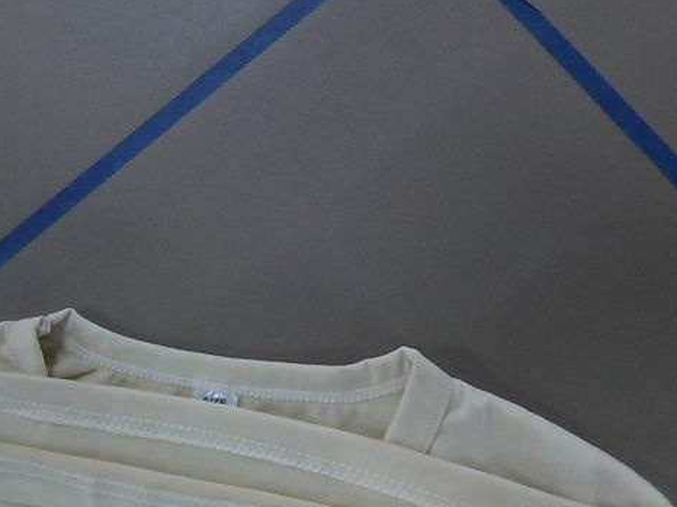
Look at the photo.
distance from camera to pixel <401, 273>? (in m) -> 0.29 meters
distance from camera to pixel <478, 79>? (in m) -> 0.30 meters
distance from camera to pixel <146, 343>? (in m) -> 0.29 meters
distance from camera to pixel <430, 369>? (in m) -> 0.28 meters
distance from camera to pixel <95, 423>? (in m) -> 0.28 meters
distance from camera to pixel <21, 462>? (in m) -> 0.28 meters
